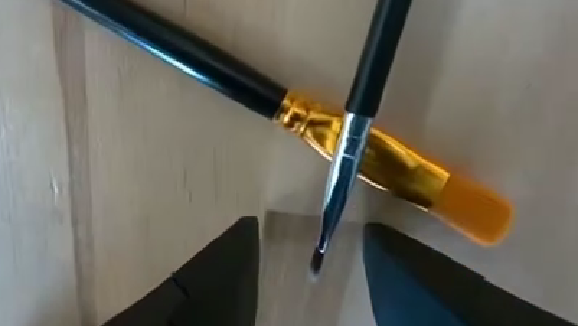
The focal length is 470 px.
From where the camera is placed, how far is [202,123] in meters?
0.102

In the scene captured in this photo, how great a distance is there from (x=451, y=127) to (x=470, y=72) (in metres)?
0.011

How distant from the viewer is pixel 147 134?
0.104 m

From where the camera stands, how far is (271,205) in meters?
0.107

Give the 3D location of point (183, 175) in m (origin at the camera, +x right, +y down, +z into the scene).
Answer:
(-0.024, 0.003, 0.107)

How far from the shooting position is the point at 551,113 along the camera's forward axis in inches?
3.66

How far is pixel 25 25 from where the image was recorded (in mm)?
98

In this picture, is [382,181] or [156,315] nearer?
[156,315]

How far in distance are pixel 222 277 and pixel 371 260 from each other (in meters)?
0.040

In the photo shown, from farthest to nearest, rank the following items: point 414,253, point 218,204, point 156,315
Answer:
point 218,204, point 414,253, point 156,315

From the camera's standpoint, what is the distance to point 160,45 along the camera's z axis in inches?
3.68

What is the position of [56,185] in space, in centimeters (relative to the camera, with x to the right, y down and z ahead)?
(-5.7, 0.5, 11.1)

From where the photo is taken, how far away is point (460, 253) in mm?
106

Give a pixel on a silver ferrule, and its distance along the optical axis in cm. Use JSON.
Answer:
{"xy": [345, 166], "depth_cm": 9.7}

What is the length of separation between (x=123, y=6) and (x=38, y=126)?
3.7 cm

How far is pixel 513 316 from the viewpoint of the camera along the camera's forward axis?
6.4 centimetres

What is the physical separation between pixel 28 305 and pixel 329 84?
10.2cm

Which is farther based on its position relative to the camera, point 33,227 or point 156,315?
point 33,227
